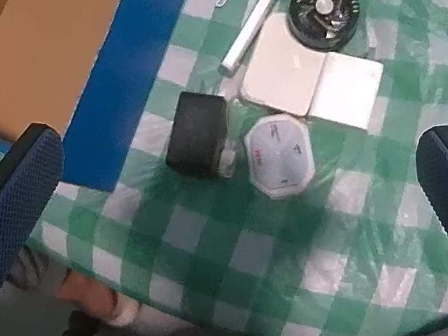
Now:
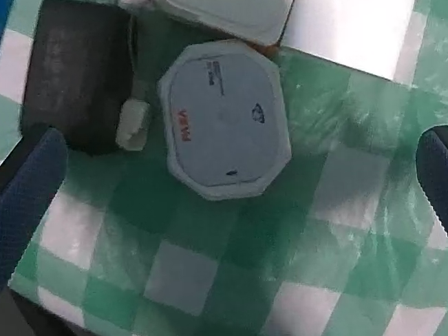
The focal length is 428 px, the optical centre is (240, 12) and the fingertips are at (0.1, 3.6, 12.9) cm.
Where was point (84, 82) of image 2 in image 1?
[207, 135]
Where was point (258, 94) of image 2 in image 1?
[297, 140]
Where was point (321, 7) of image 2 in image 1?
[328, 95]
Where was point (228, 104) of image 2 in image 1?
[281, 146]
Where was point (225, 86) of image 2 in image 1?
[280, 137]
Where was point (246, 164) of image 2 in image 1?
[292, 176]
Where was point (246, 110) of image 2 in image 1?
[291, 148]
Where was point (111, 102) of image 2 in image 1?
[216, 149]
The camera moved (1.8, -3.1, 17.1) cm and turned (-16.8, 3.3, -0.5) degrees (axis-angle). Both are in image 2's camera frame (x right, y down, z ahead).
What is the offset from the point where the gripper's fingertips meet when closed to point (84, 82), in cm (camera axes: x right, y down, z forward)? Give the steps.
Match in image 1: (207, 135)
Lens distortion: too large to triangulate
Depth by eye ≈ 16.5 cm
Right of the camera ≈ -6.4 cm
Down from the camera ≈ 2.9 cm
Offset = (right, down, depth) - fingertips = (-6.4, 2.9, 16.5) - (0.1, 3.6, 12.9) = (-6.5, -0.7, 3.6) cm
Between the fingers? no
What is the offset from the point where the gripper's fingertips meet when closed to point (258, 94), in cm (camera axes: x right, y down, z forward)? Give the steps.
Match in image 1: (297, 140)
Lens distortion: too large to triangulate
Depth by eye ≈ 17.3 cm
Right of the camera = (x - centre x) · depth / focal length = (258 - 240) · 17.3 / 428 = 0.7 cm
Down from the camera = (y - centre y) · depth / focal length = (94 - 12) · 17.3 / 428 = 3.3 cm
Offset = (right, down, depth) - fingertips = (0.7, 3.3, 17.3) - (0.1, 3.6, 12.9) = (0.6, -0.3, 4.4) cm
Between the fingers? no
